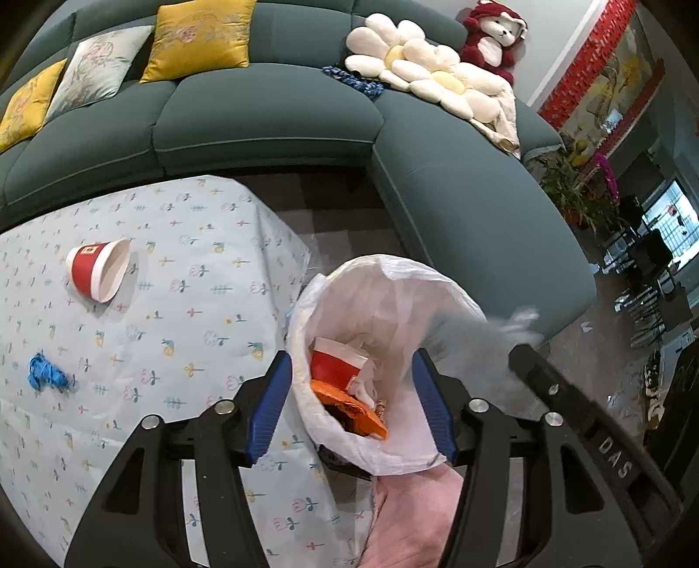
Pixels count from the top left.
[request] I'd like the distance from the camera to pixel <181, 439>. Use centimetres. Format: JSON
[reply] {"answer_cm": 6.2}
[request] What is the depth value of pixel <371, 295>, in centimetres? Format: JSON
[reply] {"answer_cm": 37.5}
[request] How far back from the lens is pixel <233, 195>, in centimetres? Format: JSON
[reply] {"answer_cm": 34.9}
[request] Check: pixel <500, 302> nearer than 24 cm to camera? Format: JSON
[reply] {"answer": false}
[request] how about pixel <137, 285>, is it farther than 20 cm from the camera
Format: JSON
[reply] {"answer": true}
